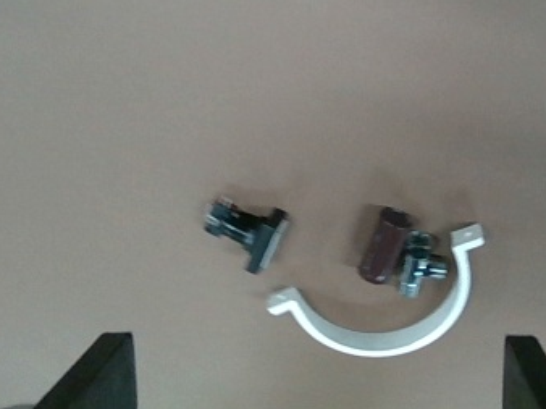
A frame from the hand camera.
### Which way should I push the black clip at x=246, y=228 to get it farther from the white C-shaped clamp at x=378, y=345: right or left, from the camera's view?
Left

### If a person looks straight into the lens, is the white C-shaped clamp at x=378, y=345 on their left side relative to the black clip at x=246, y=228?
Yes

